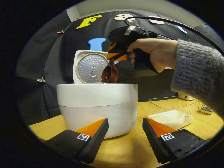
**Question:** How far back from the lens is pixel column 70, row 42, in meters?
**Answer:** 0.572

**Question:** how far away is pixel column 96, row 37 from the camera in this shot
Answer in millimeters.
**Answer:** 543

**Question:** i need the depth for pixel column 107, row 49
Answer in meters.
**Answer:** 0.544

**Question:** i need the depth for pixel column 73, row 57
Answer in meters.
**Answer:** 0.584

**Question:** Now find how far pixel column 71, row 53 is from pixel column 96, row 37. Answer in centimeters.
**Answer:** 28.2

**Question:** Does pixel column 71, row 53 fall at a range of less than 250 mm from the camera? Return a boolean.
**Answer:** False

